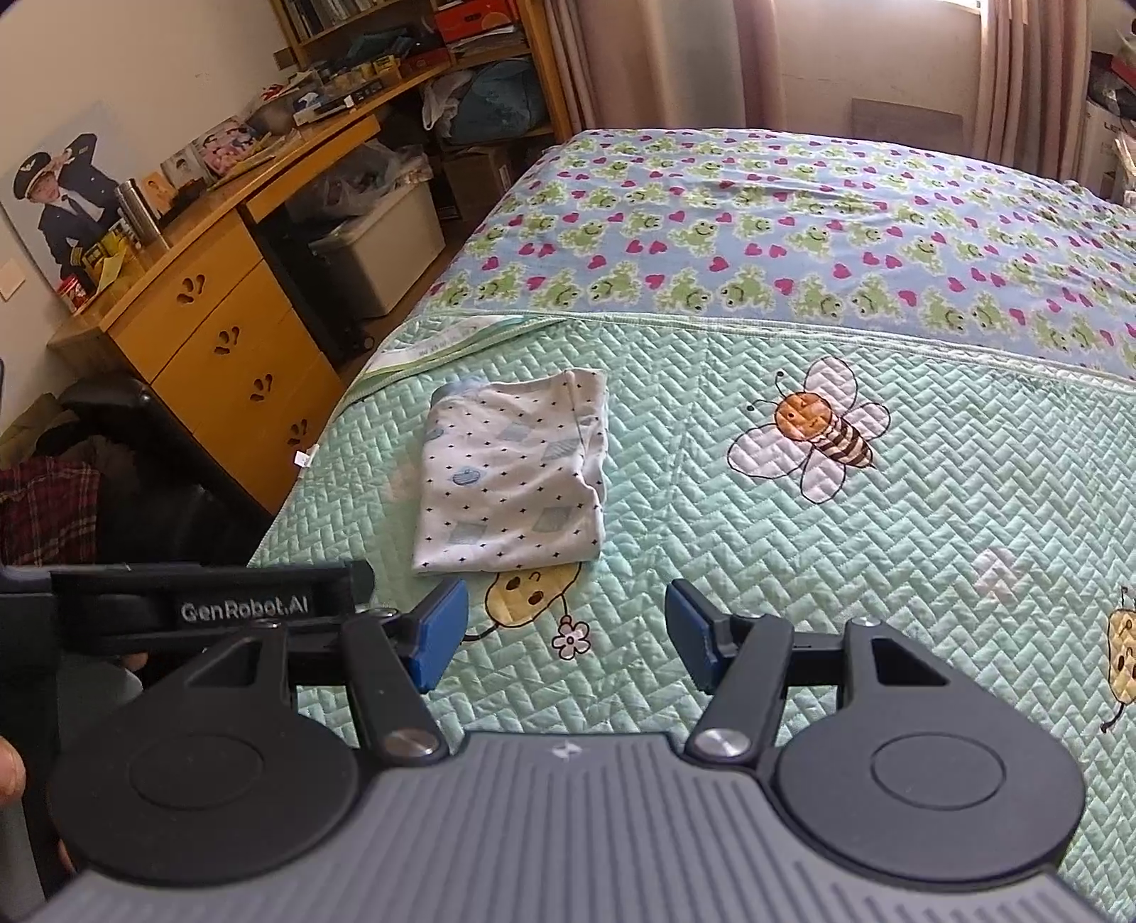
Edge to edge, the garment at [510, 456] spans 168 millimetres.
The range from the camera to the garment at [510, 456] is 489 millimetres.
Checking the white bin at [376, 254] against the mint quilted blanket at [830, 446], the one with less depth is the mint quilted blanket.
